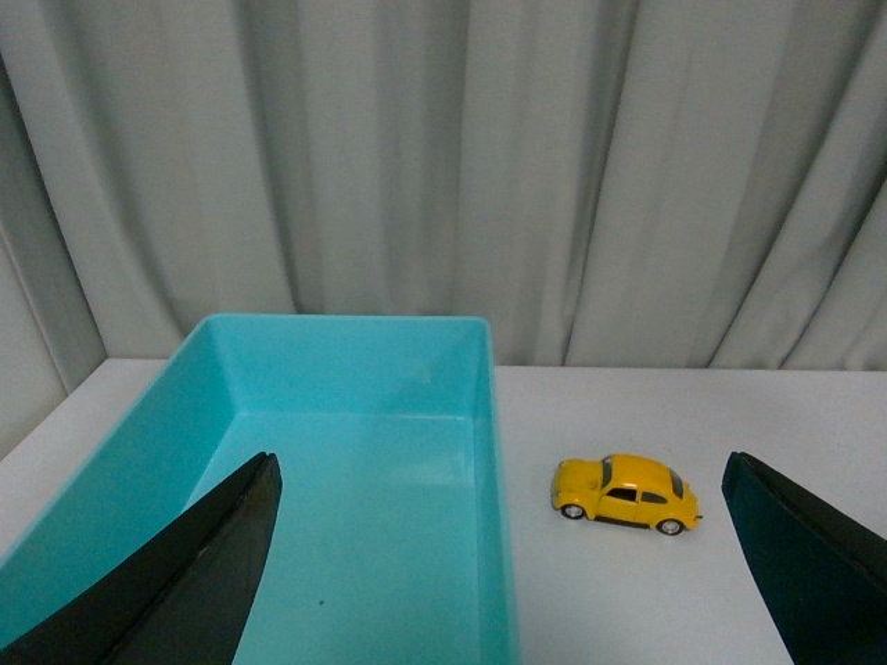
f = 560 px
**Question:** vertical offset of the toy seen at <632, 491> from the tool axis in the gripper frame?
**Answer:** Approximately 21.8 cm down.

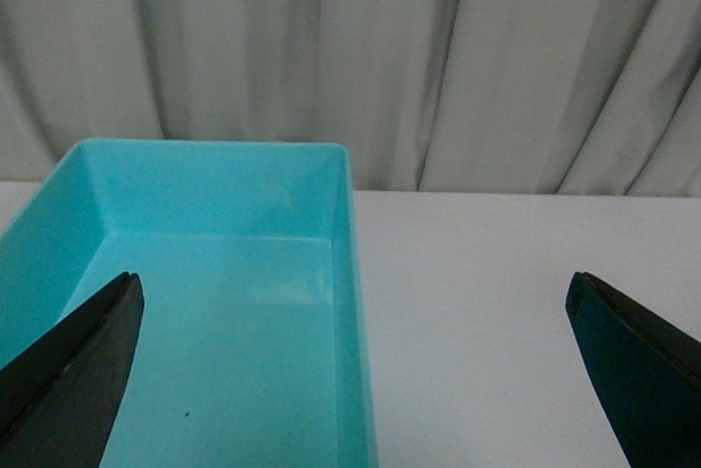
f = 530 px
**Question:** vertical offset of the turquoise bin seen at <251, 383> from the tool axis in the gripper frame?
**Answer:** Approximately 24.6 cm down.

